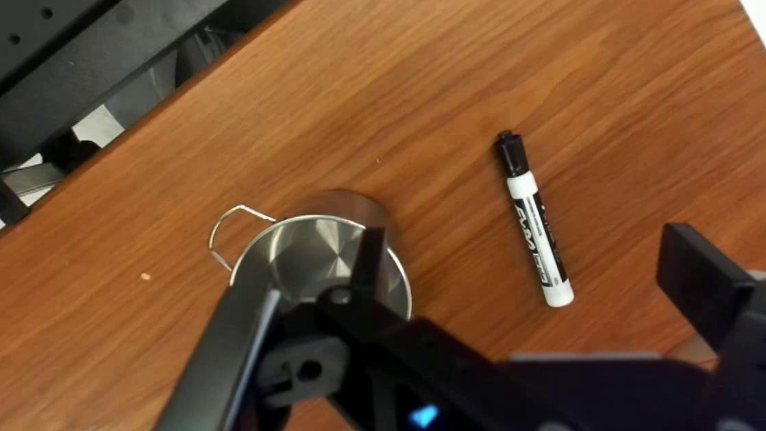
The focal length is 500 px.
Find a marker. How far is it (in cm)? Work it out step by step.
Location: (510, 144)
Opposite edges: (504, 131), (562, 305)
Span in the image = √((562 − 504)² + (305 − 131)²) = 183 px
Real span ≈ 12.5 cm
Distance = focal length × real span ÷ span in the image = 500 × 12.5 ÷ 183 = 34.2 cm
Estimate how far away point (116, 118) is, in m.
0.345
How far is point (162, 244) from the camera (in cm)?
32.4
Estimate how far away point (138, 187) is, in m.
0.314
